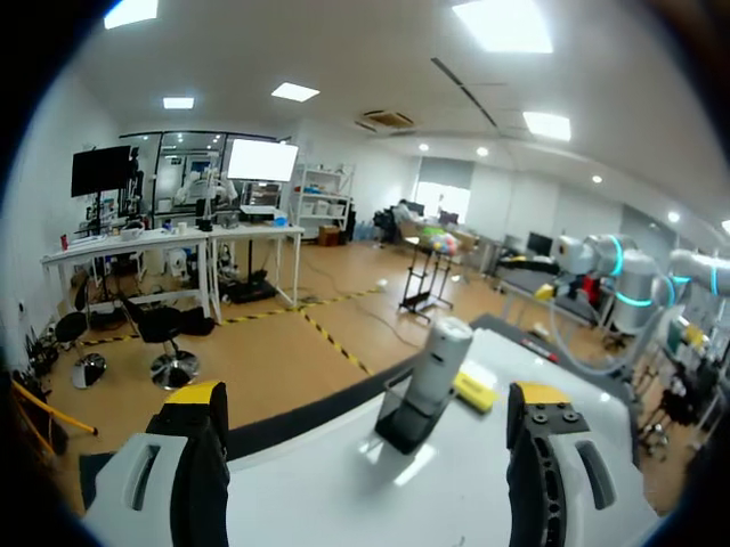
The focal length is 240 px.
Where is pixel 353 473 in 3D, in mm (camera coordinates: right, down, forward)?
(-23, 246, 238)

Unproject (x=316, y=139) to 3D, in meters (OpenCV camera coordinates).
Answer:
(-1.093, -2.884, 4.194)

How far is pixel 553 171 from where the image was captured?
3.252 meters

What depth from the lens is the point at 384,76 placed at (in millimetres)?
2090

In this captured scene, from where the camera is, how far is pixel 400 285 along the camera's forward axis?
3.264 metres

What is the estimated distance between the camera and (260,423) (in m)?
0.285

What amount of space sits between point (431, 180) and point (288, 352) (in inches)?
196.31

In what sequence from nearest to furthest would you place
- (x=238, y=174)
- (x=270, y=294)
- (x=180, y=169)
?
(x=238, y=174) < (x=270, y=294) < (x=180, y=169)

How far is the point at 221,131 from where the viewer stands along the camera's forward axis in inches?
149.60

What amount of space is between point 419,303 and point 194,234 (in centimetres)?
237.2

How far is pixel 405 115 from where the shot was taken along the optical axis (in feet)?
10.765

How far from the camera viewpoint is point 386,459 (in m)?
0.265

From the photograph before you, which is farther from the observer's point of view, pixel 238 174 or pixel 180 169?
pixel 180 169

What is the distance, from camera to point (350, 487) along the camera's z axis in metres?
0.217

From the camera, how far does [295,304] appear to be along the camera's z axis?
2.165 metres

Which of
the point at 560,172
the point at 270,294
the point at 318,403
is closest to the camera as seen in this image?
the point at 318,403

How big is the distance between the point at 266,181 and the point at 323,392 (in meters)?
1.776

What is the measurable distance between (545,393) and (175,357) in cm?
172.9

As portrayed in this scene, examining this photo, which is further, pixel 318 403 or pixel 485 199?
pixel 485 199

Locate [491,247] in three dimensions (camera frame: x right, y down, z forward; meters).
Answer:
(2.429, -0.691, 4.426)

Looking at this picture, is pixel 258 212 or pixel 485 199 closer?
pixel 258 212

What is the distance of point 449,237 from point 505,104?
1940 mm

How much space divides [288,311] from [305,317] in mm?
176
